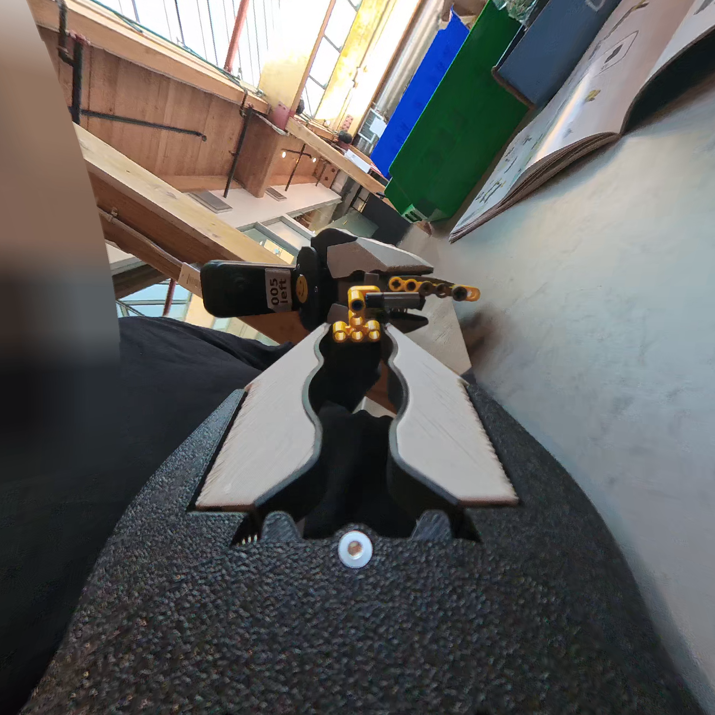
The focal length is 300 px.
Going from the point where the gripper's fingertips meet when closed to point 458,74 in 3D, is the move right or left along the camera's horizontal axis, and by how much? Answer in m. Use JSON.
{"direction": "right", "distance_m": 0.113}

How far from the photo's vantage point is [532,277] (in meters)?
0.146

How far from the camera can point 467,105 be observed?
1.137ft

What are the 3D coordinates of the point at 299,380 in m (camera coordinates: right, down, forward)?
(-0.019, 0.008, 0.097)

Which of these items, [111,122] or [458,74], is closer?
[458,74]

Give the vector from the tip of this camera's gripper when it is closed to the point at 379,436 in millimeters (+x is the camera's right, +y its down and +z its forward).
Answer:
(19, 80, 97)

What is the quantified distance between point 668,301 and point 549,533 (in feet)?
0.233

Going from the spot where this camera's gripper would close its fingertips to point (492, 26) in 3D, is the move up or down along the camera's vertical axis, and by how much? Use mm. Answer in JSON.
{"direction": "up", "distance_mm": 336}

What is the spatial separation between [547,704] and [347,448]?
18.7cm

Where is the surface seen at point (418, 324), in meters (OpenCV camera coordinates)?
(0.036, -0.020, 0.177)

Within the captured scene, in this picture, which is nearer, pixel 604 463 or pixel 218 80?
pixel 604 463

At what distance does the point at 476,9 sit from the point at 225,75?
13.331ft

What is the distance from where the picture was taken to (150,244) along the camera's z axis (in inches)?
31.91

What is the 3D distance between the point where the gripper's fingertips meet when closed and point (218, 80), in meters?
4.762

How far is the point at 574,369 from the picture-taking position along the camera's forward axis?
95 millimetres

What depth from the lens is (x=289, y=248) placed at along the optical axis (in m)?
4.474

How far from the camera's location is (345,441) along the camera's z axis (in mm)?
228

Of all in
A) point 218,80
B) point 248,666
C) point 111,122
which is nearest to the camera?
point 248,666

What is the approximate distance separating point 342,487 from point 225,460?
0.131 meters

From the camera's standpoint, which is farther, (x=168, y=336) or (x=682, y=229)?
(x=168, y=336)

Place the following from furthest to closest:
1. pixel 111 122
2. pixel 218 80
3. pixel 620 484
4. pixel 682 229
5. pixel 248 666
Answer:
1. pixel 218 80
2. pixel 111 122
3. pixel 682 229
4. pixel 620 484
5. pixel 248 666

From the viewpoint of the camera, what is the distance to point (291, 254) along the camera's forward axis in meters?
4.558

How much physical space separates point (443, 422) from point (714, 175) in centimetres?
11.0

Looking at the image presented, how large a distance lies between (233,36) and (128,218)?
4.714 meters

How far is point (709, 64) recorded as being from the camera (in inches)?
4.64

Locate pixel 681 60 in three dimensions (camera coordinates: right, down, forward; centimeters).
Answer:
(14.6, -13.4, 13.5)

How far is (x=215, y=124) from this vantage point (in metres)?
3.907
